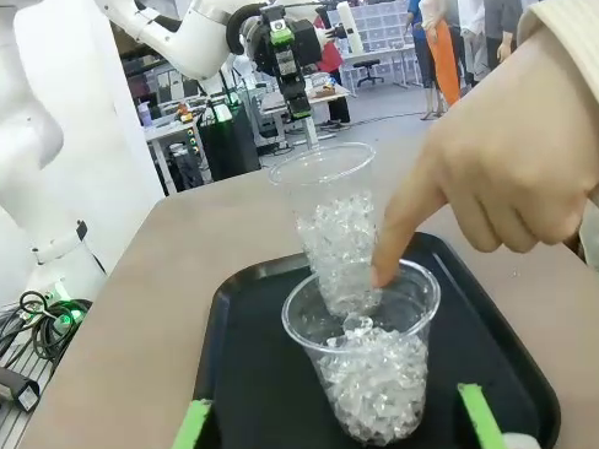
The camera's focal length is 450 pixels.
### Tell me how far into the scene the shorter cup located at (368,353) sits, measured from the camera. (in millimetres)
The camera is 222 mm from the shorter cup located at (368,353).

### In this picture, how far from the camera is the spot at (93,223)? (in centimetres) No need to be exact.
I'd estimate 182 cm.

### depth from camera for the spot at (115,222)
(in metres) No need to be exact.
1.84 m from the camera.

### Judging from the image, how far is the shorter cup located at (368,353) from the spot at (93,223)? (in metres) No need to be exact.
Looks like 1.85 m.

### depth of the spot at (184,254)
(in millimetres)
Maybe 630 mm.

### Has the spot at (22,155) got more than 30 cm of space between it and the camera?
yes

